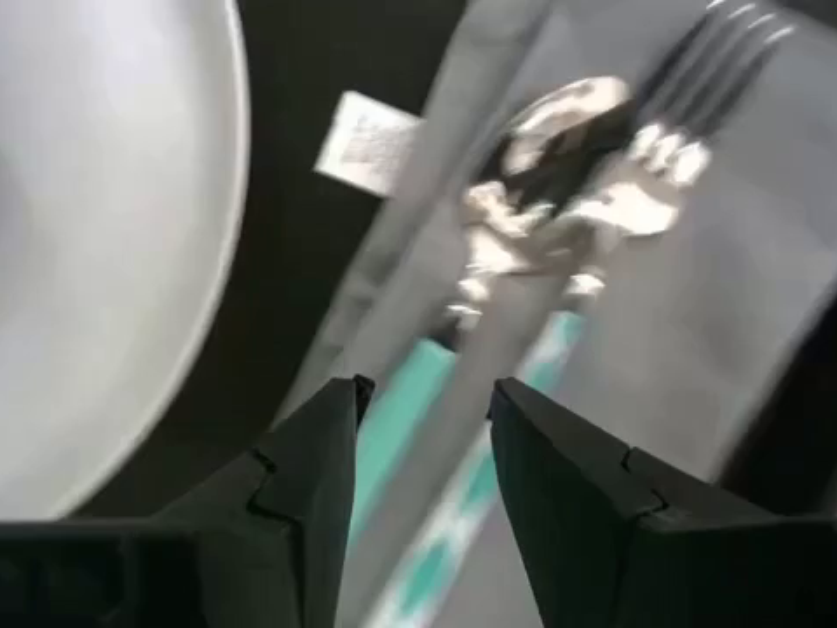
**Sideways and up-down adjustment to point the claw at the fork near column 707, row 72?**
The horizontal and vertical correction to target the fork near column 707, row 72 is 8.9 cm to the right and 6.5 cm up.

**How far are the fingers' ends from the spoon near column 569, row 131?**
The distance from the fingertips to the spoon near column 569, row 131 is 10.5 cm.

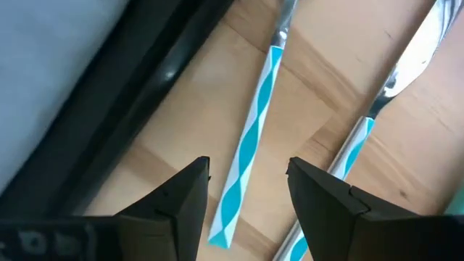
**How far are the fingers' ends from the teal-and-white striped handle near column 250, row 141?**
The distance from the fingertips to the teal-and-white striped handle near column 250, row 141 is 2.7 cm.

